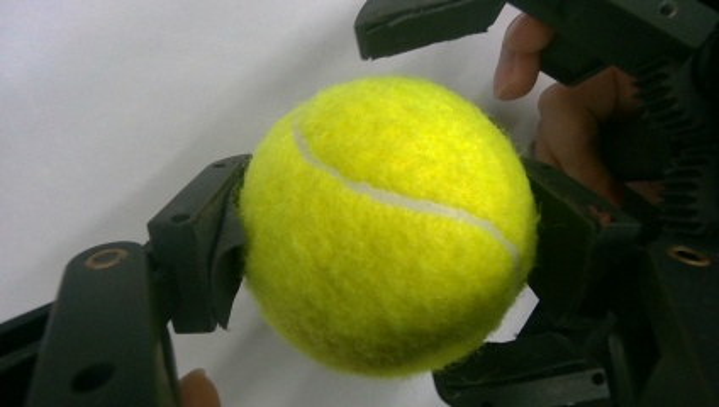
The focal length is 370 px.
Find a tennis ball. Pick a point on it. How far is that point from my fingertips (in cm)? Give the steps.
Where the fingertips would meet: at (375, 187), depth: about 10.8 cm
Tennis ball: at (387, 212), depth: about 5.5 cm
Ahead = object depth - fingertip depth = 5.5 - 10.8 = -5.3 cm
Right of the fingertips: about -0.1 cm
Down from the fingertips: about 0.6 cm
Total distance = sqrt(ahead^2 + right^2 + down^2) = sqrt((-5.3)^2 + (-0.1)^2 + 0.6^2) = 5.3 cm
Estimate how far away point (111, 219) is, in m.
0.130
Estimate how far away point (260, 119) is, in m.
0.149
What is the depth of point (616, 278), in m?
0.063
